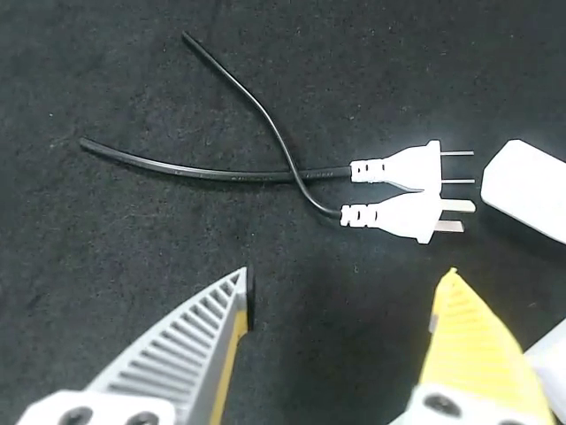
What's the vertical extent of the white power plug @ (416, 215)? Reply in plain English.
It's 2.0 cm tall.
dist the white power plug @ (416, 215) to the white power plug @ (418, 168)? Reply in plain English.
Best guess: 2.3 cm.
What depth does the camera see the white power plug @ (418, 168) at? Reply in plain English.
Approximately 17.4 cm.
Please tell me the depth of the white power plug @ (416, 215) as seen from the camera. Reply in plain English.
16.2 cm, roughly.
